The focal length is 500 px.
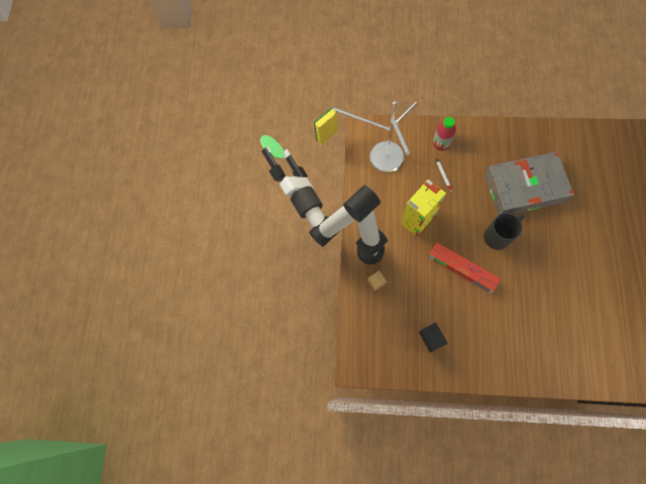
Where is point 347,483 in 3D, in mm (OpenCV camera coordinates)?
(98, 958, 1986)

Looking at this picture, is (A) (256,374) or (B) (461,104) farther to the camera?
(B) (461,104)

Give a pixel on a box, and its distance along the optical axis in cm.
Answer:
[464,268], 143.2 cm

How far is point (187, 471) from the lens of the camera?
203.2 centimetres

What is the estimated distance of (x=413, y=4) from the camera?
2611mm

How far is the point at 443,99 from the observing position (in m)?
2.44

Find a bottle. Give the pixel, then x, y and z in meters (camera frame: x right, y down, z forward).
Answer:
(444, 134), at (0.361, -0.319, 1.488)

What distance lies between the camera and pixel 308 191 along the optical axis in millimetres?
1427

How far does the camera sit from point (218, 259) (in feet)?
7.47

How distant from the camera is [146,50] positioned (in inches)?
103.28

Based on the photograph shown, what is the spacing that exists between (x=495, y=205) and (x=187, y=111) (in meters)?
1.65

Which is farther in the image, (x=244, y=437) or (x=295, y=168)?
(x=244, y=437)

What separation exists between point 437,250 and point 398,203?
0.20 m

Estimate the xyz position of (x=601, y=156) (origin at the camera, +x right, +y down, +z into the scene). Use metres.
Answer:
(0.857, -0.263, 1.545)

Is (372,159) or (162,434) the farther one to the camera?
(162,434)

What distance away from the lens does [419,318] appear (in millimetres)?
1437

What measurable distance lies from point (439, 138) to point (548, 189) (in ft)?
1.14

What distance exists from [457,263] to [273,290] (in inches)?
39.58

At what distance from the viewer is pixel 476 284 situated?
1445 mm
